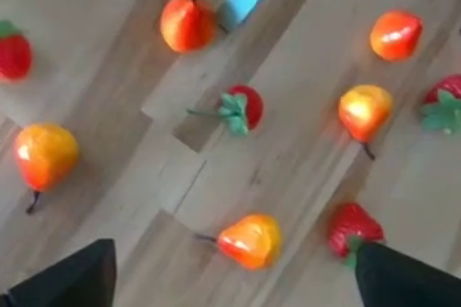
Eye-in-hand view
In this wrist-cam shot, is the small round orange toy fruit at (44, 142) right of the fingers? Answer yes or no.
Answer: no
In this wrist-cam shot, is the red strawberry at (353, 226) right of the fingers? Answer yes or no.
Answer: yes
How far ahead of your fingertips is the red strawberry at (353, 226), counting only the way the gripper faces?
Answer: Roughly 14.5 cm ahead of the tips.
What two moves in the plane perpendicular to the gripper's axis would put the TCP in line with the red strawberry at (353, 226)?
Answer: Go 8.7 cm to the right and 5.7 cm down.
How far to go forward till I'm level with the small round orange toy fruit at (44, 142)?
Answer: 11.3 cm ahead.
